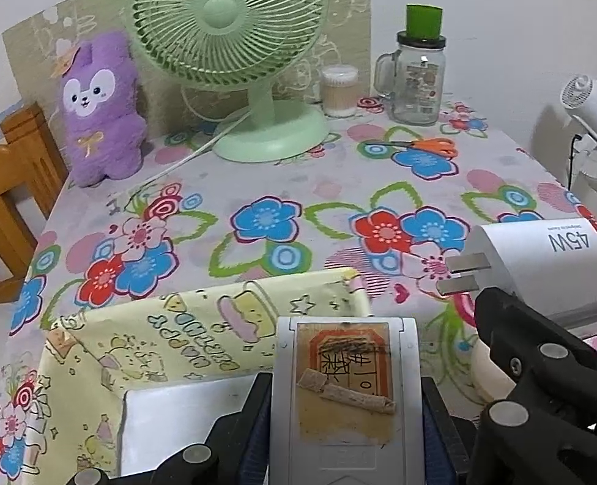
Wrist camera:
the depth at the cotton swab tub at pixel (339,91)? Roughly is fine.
About 548 mm.

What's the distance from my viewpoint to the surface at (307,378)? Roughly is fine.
About 100 mm.

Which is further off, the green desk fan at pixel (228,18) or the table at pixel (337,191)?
The table.

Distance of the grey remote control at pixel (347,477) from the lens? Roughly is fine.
About 83 mm.

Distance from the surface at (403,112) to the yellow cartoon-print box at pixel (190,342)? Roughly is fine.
About 461 mm.

